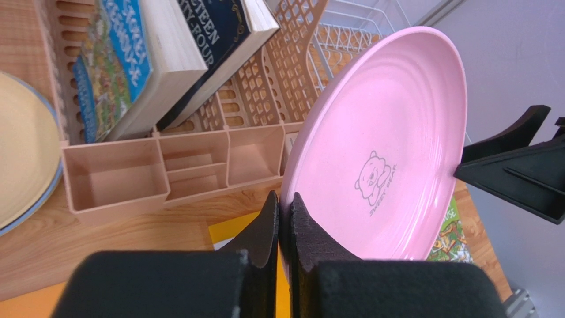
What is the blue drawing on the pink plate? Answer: The drawing is pink, not blue; it's a small animal.
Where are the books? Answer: The books are standing in the brown plastic rack.
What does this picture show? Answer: A black gripper holds a pink plate with a small animal drawing above a wooden table, near a brown plastic rack holding books.
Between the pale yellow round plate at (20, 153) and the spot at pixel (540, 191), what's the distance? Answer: 50.5 cm
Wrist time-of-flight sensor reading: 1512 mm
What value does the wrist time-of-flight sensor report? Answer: 1512 mm
